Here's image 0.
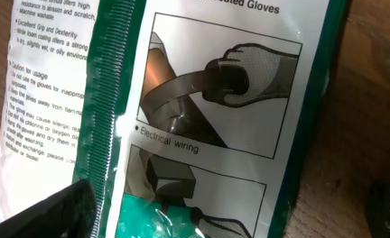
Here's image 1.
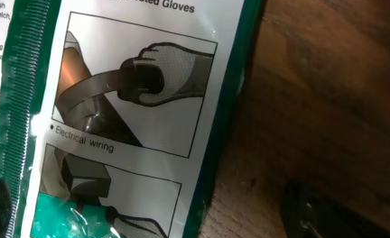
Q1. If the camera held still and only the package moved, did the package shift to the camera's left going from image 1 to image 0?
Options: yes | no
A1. no

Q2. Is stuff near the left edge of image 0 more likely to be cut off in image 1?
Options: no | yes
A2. yes

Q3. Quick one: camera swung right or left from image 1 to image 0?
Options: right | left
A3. left

